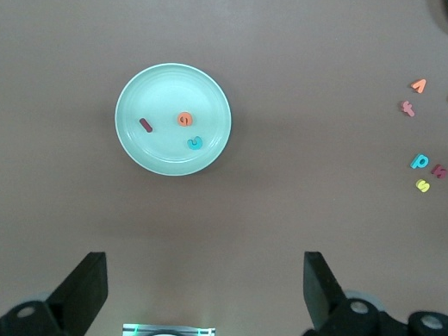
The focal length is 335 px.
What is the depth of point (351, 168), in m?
0.646
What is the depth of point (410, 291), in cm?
72.9
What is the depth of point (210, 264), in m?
0.677
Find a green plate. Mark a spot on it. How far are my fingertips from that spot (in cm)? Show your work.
Where the fingertips would meet: at (206, 258), depth ≈ 16.4 cm
Green plate: at (134, 156), depth ≈ 58.6 cm
Ahead = object depth - fingertip depth = 58.6 - 16.4 = 42.2 cm
Right of the fingertips ≈ -15.3 cm
Down from the fingertips ≈ -2.1 cm
Distance = √(ahead² + right² + down²) = √(42.2² + (-15.3)² + (-2.1)²) = 44.9 cm
